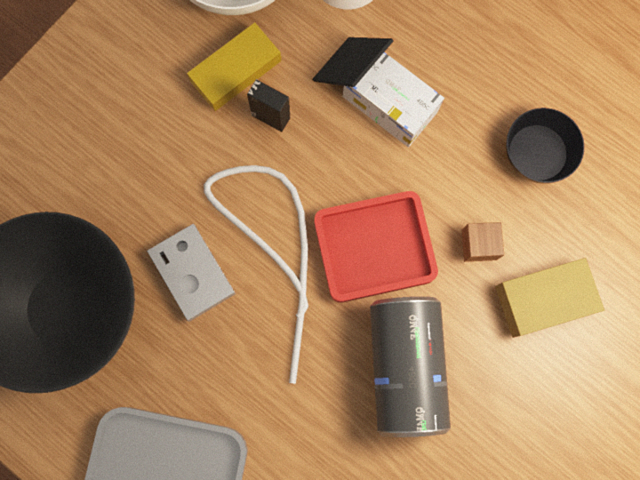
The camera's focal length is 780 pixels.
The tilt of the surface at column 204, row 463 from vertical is 90°.
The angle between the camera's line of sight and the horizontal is 80°.
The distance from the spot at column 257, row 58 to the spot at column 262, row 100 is 7.3 cm.
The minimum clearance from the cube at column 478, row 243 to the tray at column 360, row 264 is 3.0 cm.
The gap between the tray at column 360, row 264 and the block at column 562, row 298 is 5.9 cm.
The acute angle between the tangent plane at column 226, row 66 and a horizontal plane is 0°.
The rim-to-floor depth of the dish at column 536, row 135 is 2.6 cm.
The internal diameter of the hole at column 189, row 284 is 1.8 cm.
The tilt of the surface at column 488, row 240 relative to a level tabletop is 0°.
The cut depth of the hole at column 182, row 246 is 1.1 cm.
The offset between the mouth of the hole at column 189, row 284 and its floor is 0.5 cm.
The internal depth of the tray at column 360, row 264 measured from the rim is 1.1 cm.
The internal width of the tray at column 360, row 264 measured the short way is 7.9 cm.
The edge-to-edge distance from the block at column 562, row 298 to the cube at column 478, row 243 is 2.4 cm.
